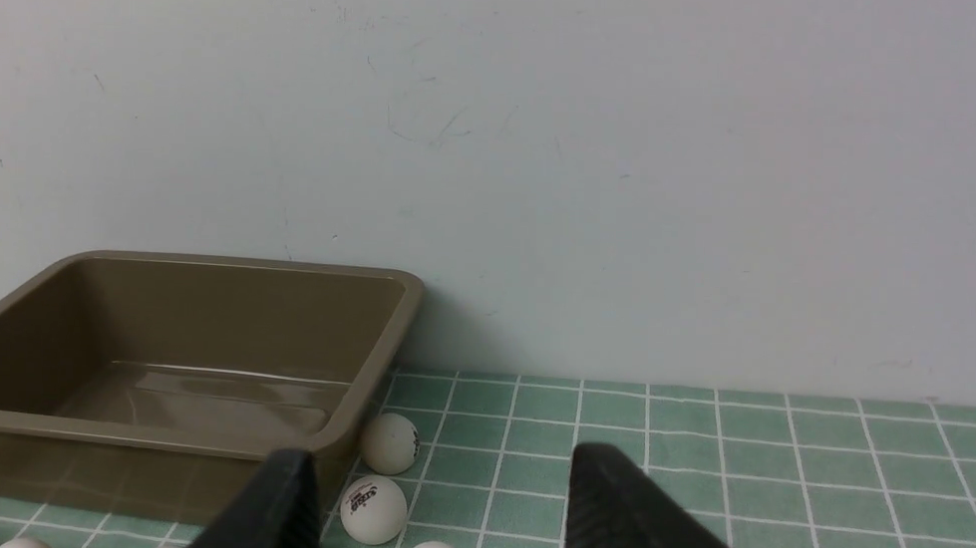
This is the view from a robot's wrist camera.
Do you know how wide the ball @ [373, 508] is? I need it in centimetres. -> 4.1
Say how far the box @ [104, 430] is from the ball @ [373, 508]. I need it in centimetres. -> 16.3
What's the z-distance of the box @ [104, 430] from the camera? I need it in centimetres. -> 52.6
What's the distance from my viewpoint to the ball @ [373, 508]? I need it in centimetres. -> 53.3
